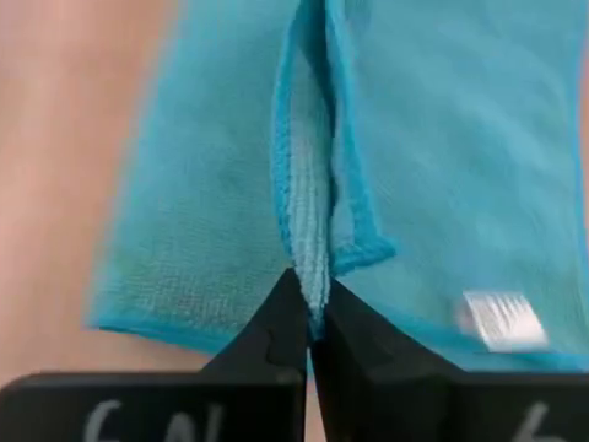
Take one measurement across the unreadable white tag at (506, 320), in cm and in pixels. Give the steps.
Actual span ≈ 2.2 cm
Edges: (506, 292), (506, 351)
Span in the image = 351 - 292 = 59 px
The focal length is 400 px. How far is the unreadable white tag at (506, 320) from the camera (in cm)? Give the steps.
Depth = focal length · actual span / span in the image = 400 · 2.2 / 59 = 14.9 cm
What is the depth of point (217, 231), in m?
0.148
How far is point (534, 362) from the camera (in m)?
0.144
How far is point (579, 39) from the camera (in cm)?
19.3
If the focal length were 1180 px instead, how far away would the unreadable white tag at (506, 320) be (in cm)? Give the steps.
Depth = focal length · actual span / span in the image = 1180 · 2.2 / 59 = 44.0 cm
